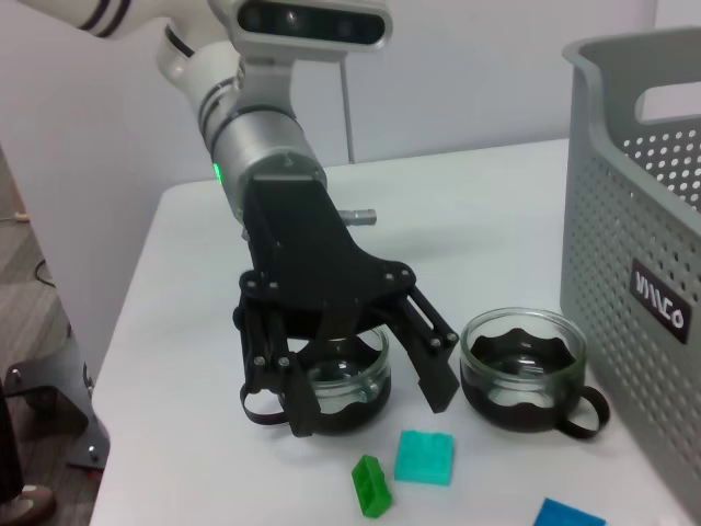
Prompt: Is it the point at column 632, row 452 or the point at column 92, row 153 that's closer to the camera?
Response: point at column 632, row 452

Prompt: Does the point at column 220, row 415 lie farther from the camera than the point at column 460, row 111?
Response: no

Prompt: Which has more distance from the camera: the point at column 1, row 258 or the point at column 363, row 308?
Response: point at column 1, row 258

